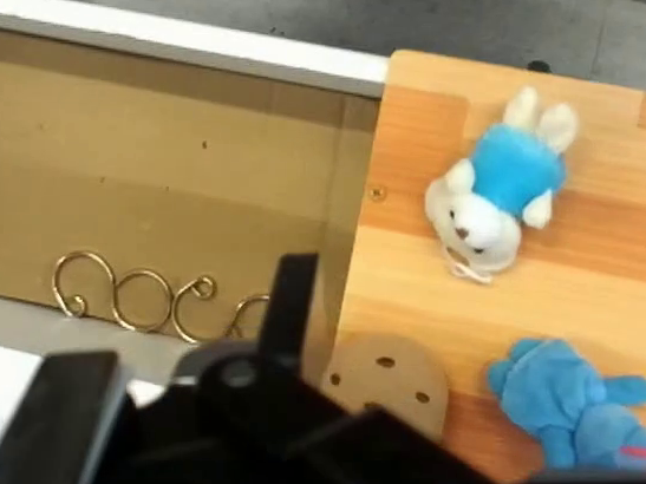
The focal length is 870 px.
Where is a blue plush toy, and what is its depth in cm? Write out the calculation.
Pixel: (563, 403)
Edges: (501, 403), (643, 403)
Size in the image = 643 − 501 = 142 px
True size ≈ 5.7 cm
Distance = focal length × true size ÷ size in the image = 870 × 5.7 ÷ 142 = 34.9 cm
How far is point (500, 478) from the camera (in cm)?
35.7
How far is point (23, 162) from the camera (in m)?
0.486
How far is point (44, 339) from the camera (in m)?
0.437
